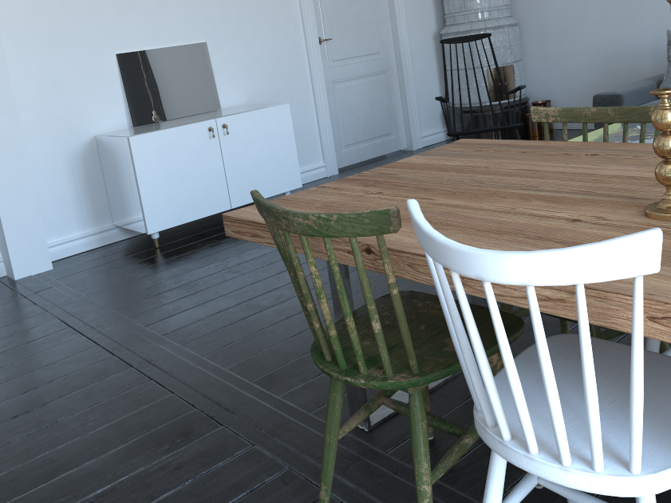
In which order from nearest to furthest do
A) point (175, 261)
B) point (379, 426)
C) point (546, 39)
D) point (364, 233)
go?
point (364, 233)
point (379, 426)
point (175, 261)
point (546, 39)

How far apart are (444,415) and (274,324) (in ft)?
3.40

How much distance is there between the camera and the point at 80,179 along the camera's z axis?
15.0 ft

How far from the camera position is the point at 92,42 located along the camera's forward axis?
447 cm

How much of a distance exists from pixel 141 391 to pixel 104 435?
0.28 metres

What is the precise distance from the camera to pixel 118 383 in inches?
107

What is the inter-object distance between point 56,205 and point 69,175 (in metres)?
0.21

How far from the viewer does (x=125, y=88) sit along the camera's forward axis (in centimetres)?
464

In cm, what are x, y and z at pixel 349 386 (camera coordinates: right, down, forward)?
(4, 39, 216)

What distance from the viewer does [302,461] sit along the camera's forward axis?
206cm

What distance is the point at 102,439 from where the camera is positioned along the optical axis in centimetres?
234

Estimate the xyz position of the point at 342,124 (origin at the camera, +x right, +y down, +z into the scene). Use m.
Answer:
(0.06, -1.09, 5.98)

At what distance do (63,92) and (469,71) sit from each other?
3495 millimetres

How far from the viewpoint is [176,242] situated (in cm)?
454

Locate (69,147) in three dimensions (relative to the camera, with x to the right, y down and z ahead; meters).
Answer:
(-1.72, -0.67, 4.50)

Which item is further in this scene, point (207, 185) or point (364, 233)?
point (207, 185)

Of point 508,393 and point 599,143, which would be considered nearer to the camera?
point 508,393

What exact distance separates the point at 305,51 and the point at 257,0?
591mm

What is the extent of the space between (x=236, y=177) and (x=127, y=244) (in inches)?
33.1

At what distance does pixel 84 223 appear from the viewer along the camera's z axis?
4651mm

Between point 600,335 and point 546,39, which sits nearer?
point 600,335

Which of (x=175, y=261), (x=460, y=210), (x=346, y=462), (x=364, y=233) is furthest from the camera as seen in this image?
(x=175, y=261)

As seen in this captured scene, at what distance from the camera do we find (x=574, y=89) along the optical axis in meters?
6.18
